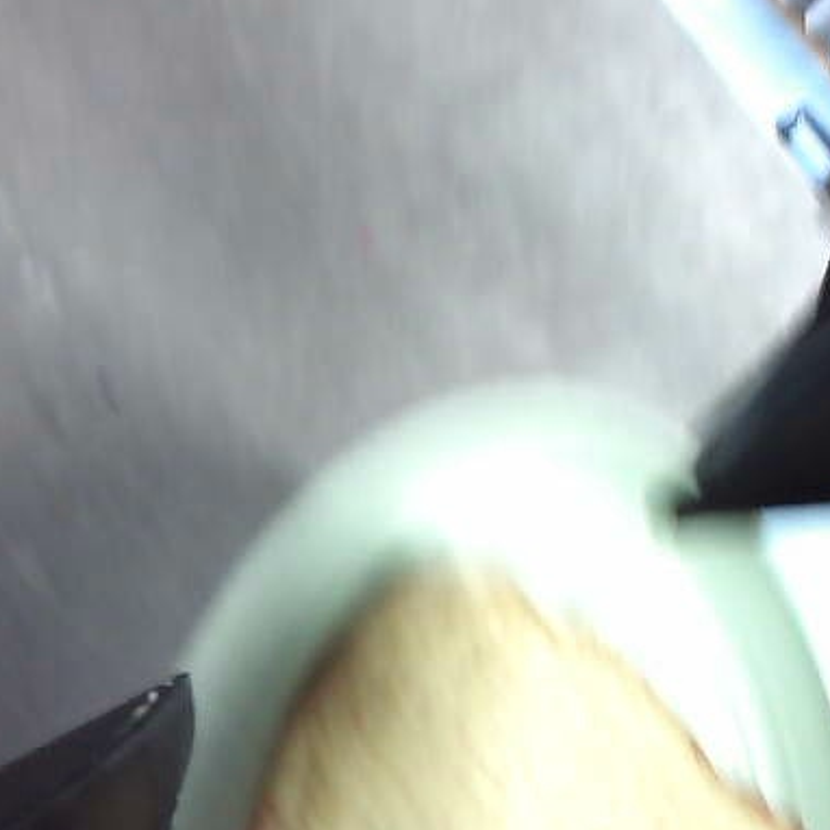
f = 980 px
range to the bread at pixel (507, 828) from gripper tips:
1.5 in.
